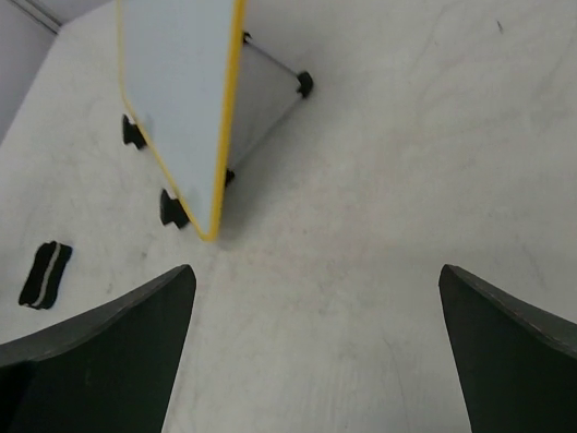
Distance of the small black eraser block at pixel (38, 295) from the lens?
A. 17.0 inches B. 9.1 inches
A
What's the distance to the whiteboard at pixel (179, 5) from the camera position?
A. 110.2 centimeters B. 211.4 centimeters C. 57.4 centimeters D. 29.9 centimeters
D
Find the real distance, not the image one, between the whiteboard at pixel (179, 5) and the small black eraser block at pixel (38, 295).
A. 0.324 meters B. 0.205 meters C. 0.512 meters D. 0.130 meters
A
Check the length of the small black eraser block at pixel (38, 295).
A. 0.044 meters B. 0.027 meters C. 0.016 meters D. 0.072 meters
D
